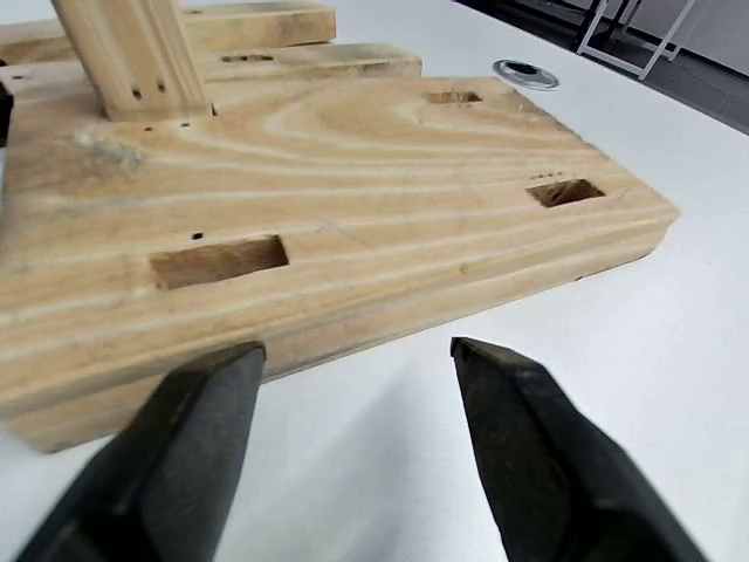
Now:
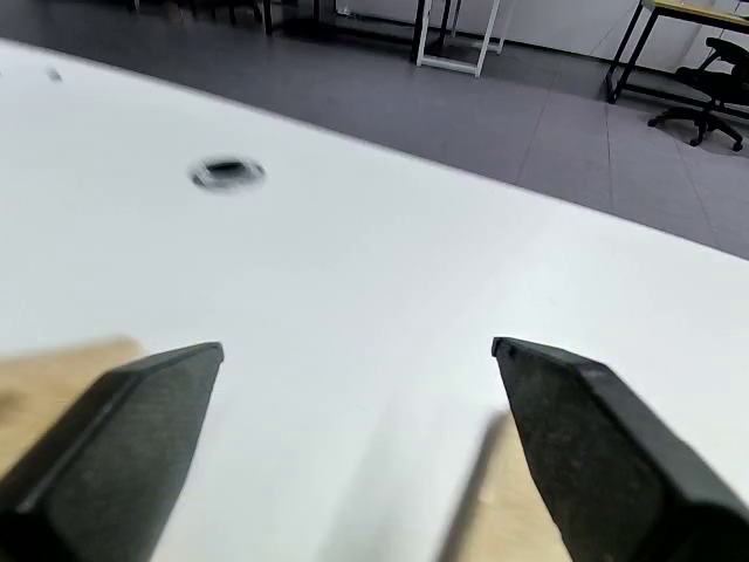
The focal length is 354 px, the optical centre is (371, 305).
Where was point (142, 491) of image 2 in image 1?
on the gripper
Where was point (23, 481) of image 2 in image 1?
on the gripper
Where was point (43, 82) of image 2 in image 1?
out of view
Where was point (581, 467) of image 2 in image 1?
on the gripper
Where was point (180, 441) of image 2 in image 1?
on the gripper
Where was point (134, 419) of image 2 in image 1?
on the gripper
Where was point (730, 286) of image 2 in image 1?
out of view
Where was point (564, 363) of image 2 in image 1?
on the gripper
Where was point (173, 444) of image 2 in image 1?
on the gripper
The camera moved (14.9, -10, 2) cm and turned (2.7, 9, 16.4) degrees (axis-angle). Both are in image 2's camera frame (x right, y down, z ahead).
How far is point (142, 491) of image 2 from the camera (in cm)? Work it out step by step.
In image 1: it moves with the camera, so can't triangulate
Depth ≈ 6.5 cm
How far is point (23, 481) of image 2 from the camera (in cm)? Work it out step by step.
In image 1: it moves with the camera, so can't triangulate
Depth ≈ 4.7 cm
